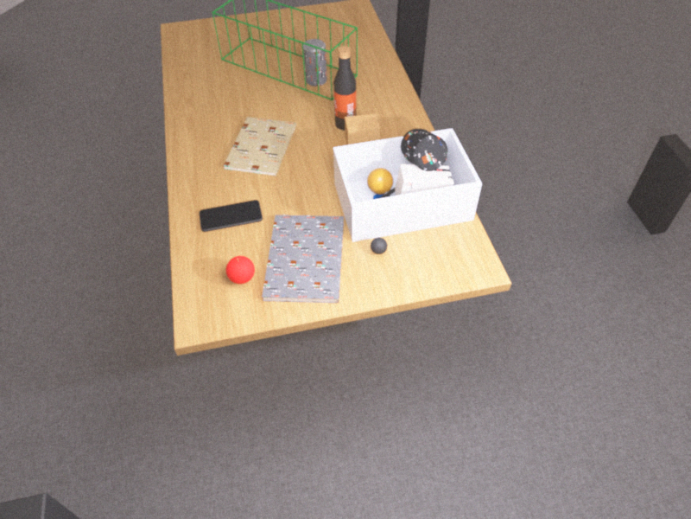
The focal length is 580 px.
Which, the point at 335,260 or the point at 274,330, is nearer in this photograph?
the point at 274,330

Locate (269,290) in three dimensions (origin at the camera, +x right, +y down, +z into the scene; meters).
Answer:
(-0.166, 0.067, 1.262)

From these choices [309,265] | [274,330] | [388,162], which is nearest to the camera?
[274,330]

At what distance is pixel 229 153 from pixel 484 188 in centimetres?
149.5

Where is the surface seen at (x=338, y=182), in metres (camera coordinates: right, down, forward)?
(-0.018, -0.187, 1.423)

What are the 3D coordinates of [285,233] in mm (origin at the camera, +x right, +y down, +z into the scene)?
(-141, -60, 1363)

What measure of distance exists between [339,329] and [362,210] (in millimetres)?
1015

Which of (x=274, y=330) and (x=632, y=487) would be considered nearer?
(x=274, y=330)

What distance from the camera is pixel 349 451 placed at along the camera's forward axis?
6.346 ft

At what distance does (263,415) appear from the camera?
2017mm

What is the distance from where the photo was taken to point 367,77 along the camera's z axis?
1779 millimetres

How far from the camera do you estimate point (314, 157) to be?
1552 mm

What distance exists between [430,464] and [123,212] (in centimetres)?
172.8

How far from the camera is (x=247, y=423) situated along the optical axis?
2000 millimetres

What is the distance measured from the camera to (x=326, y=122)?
1645mm

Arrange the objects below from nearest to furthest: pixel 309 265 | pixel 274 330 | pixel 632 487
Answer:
pixel 274 330 < pixel 309 265 < pixel 632 487

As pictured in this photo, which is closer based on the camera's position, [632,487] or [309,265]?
[309,265]

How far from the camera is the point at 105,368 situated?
7.020 ft

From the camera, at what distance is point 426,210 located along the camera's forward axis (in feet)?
4.392

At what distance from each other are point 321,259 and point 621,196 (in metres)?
1.898

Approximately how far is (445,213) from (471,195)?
2.82 inches

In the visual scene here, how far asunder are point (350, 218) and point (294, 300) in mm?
232

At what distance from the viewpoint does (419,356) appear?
7.061 ft
